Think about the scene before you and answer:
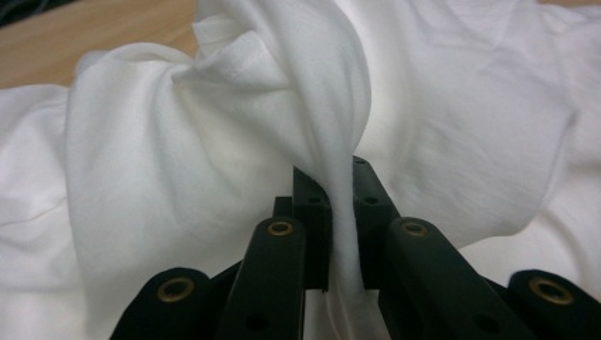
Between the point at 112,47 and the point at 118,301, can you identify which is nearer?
the point at 118,301

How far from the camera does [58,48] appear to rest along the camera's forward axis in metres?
0.29

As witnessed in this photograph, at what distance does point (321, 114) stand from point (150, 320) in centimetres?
6.2

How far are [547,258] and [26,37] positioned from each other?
464mm

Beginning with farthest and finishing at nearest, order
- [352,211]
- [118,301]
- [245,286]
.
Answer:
1. [118,301]
2. [352,211]
3. [245,286]

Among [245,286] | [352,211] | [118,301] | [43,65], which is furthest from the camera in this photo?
[43,65]

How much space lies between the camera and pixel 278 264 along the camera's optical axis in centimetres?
6.3

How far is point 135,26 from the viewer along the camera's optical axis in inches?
11.80

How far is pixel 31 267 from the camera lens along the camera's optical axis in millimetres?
172

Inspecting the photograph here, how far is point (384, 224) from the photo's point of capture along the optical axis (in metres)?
0.08

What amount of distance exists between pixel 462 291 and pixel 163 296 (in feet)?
0.18

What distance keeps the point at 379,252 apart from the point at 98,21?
14.30 inches

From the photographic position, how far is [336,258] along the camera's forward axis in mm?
81

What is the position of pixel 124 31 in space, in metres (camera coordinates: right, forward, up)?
(-0.172, 0.296, 0.135)

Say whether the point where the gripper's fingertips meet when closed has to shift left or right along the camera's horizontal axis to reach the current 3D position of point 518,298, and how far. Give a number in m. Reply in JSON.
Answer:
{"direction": "right", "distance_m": 0.031}

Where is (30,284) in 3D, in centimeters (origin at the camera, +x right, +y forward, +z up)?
(-14.8, 16.8, -6.2)

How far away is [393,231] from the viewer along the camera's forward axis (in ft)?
0.24

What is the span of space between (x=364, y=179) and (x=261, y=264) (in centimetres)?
4.4

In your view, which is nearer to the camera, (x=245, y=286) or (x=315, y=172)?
(x=245, y=286)

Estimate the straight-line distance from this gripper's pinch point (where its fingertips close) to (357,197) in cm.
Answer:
3.1

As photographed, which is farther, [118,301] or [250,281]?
[118,301]

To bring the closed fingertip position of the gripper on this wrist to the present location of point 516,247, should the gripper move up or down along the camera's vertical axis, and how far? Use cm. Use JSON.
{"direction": "down", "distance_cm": 3.6}

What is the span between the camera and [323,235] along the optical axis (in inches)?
3.20

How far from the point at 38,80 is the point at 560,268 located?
0.41 m

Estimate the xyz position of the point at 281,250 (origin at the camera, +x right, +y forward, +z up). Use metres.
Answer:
(-0.004, 0.067, -0.017)

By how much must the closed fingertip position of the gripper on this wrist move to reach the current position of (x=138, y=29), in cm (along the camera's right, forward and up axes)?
(-16.8, 18.4, 14.5)

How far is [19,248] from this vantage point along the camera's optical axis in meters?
0.18
